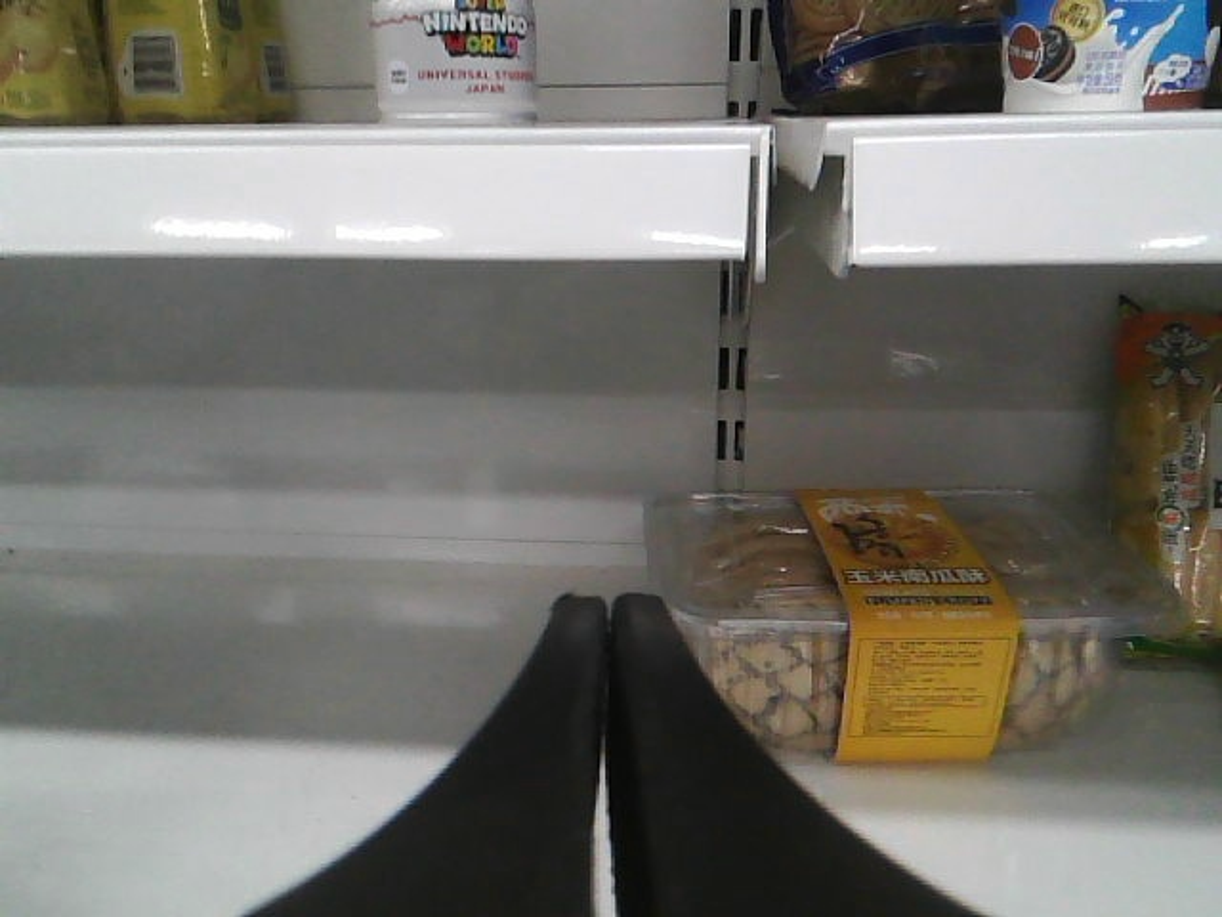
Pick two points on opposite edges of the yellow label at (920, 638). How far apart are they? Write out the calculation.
Real size ≈ 14.7 cm
Endpoints: (899, 491), (938, 759)
Size in the image = √((938 - 899)² + (759 - 491)²) = 271 px
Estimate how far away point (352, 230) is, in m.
0.24
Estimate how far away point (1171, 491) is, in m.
0.53
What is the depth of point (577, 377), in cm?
62.4
